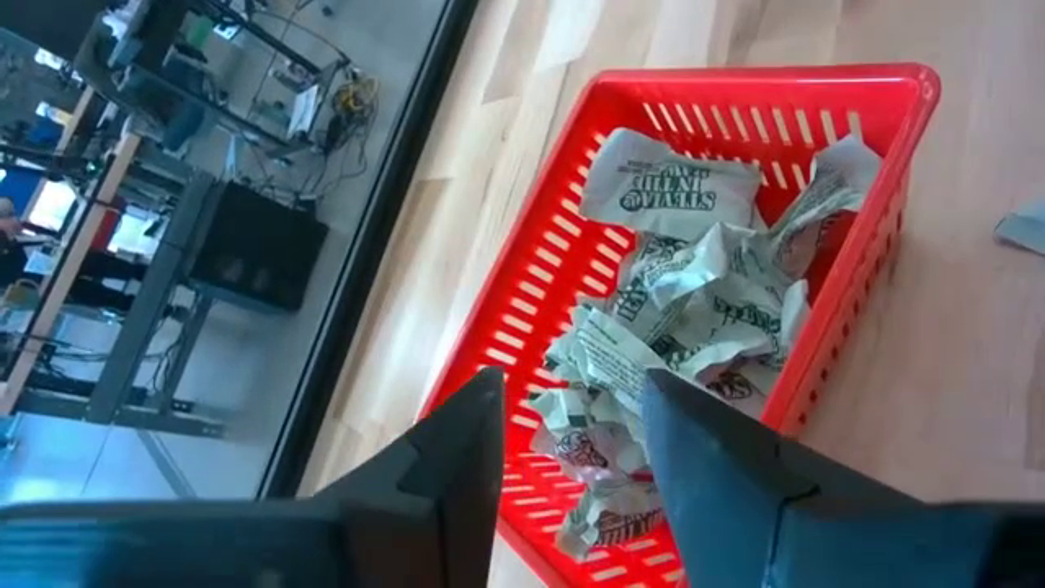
Q1. What width must the gripper clear to close on the crinkled packet @ column 662, row 193?
(A) 0.12m
(B) 0.03m
(C) 0.06m
A1. B

Q2. In this picture, how far from the camera is the red basket?
(A) 0.39m
(B) 0.62m
(C) 0.25m
(D) 0.16m
A2. D

Q3. How long is the crinkled packet @ column 662, row 193 from one end to the other?
(A) 0.02m
(B) 0.01m
(C) 0.06m
(D) 0.03m
A3. C

Q4. Between the red basket @ column 745, row 115 and the crinkled packet @ column 662, row 193, what's the distance?
(A) 0.07m
(B) 0.13m
(C) 0.26m
(D) 0.04m
A4. D

